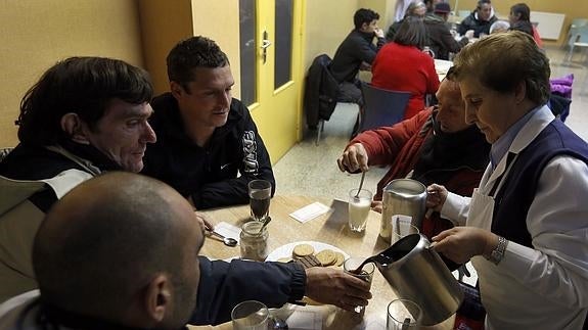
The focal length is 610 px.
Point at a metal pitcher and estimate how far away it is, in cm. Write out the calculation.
Location: (420, 278)
Edges: (392, 245), (452, 314)
Span in pixels = sqrt((452 - 392)^2 + (314 - 245)^2) = 91 px
True span: about 20.3 cm
Distance from the camera = focal length * true span / span in pixels = 610 * 20.3 / 91 = 136.1 cm
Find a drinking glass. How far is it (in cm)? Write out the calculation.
Location: (361, 275)
Edges: (357, 257), (362, 316)
Span in pixels = sqrt((362 - 357)^2 + (316 - 257)^2) = 59 px
True span: about 14.1 cm
Distance from the camera = focal length * true span / span in pixels = 610 * 14.1 / 59 = 145.8 cm
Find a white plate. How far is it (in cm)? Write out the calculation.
Location: (290, 247)
Edges: (268, 255), (348, 254)
Span in pixels = sqrt((348 - 268)^2 + (255 - 254)^2) = 80 px
True span: about 21.6 cm
Distance from the camera = focal length * true span / span in pixels = 610 * 21.6 / 80 = 164.7 cm
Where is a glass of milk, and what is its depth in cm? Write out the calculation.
Location: (359, 208)
Edges: (356, 231), (361, 189)
Span in pixels = sqrt((361 - 356)^2 + (231 - 189)^2) = 42 px
True span: about 12.2 cm
Distance from the camera = focal length * true span / span in pixels = 610 * 12.2 / 42 = 177.2 cm
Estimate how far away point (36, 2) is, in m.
2.089
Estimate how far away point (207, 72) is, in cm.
199.8
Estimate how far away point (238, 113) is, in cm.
214.6
